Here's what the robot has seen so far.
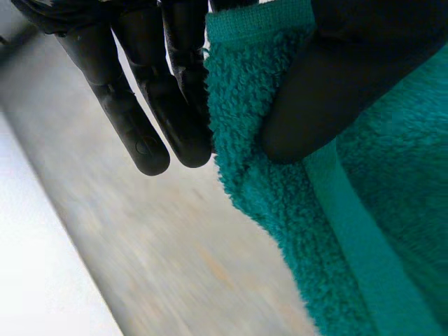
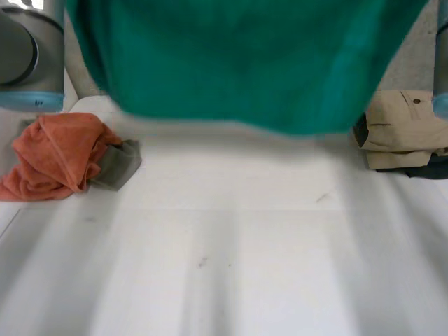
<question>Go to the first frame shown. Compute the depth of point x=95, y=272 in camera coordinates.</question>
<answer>~24.1 in</answer>
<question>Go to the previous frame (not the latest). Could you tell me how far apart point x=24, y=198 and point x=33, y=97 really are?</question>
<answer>~17.9 in</answer>
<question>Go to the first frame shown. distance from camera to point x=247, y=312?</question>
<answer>~19.2 in</answer>
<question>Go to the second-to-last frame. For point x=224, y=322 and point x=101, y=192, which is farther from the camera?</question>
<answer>Point x=101, y=192</answer>
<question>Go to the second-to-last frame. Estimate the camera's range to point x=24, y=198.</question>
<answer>~26.8 in</answer>
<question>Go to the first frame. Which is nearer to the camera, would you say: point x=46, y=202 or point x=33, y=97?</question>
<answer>Point x=46, y=202</answer>
